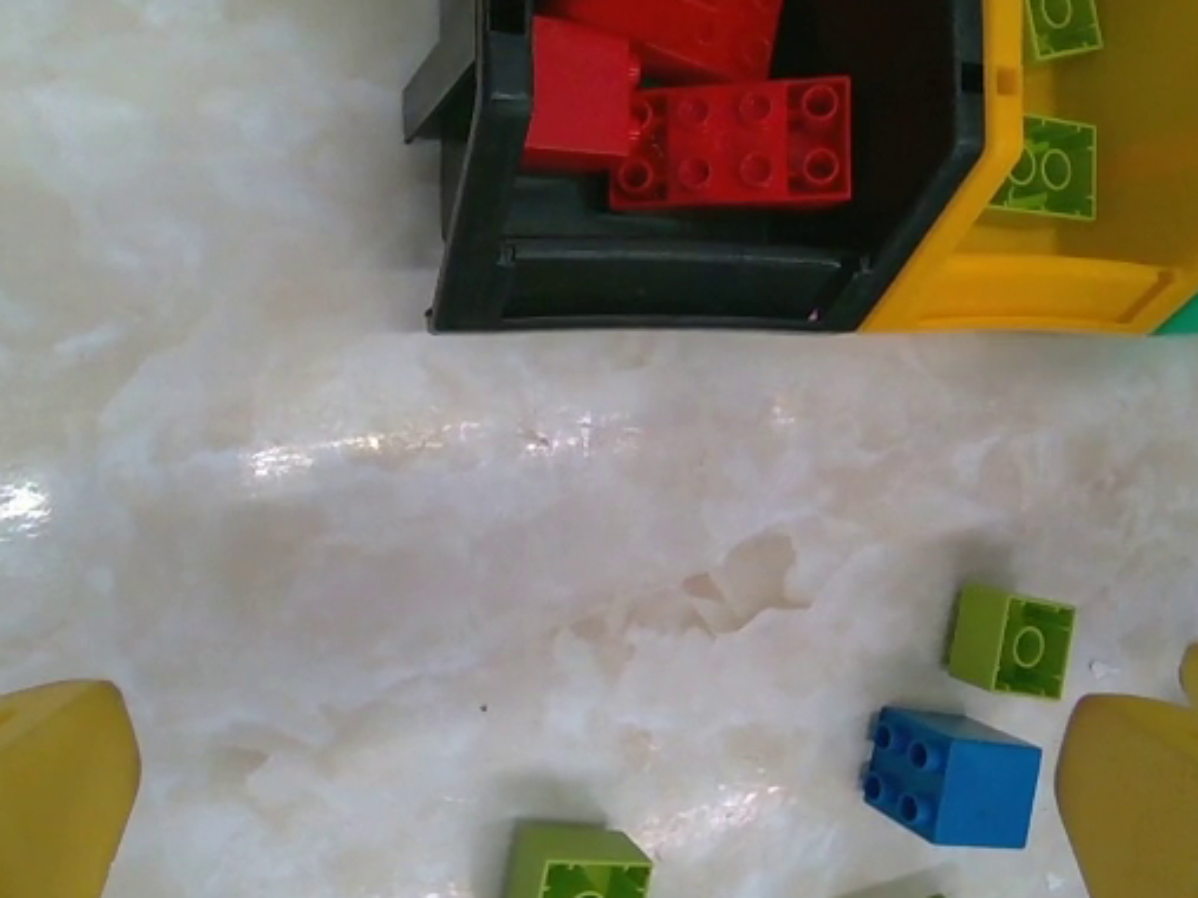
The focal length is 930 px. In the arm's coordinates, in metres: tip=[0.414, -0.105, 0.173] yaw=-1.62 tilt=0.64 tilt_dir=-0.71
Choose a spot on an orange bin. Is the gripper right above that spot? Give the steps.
Orange bin: pixel (1031, 296)
Where the gripper would land: (338, 552)
Offset right in the image ≈ 0.193 m
Offset up in the image ≈ 0.073 m
Image right, in the arm's axes = (cos(yaw), sin(yaw)) = (cos(-1.62), sin(-1.62)) = (-0.049, -0.999)
Image up, in the arm's axes = (-sin(yaw), cos(yaw)) = (0.999, -0.049)
Move = offset right × image right + offset up × image up = 0.193 × (-0.049, -0.999) + 0.073 × (0.999, -0.049) = (0.063, -0.196) m
Target = tip + move = (0.414, -0.105) + (0.063, -0.196) = (0.477, -0.301) m
Length of the move = √(0.063² + (-0.196)²) = 0.206 m
Lined up (within 0.02 m)? 0.206 ≥ 0.02, so no
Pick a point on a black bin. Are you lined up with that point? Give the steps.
Black bin: pixel (653, 284)
Where the gripper would land: (338, 552)
Offset right in the image ≈ 0.067 m
Offset up in the image ≈ 0.067 m
Image right, in the arm's axes = (cos(yaw), sin(yaw)) = (cos(-1.62), sin(-1.62)) = (-0.049, -0.999)
Image up, in the arm's axes = (-sin(yaw), cos(yaw)) = (0.999, -0.049)
Move = offset right × image right + offset up × image up = 0.067 × (-0.049, -0.999) + 0.067 × (0.999, -0.049) = (0.064, -0.070) m
Target = tip + move = (0.414, -0.105) + (0.064, -0.070) = (0.478, -0.175) m
Length of the move = √(0.064² + (-0.070)²) = 0.095 m
Lined up (within 0.02 m)? 0.095 ≥ 0.02, so no
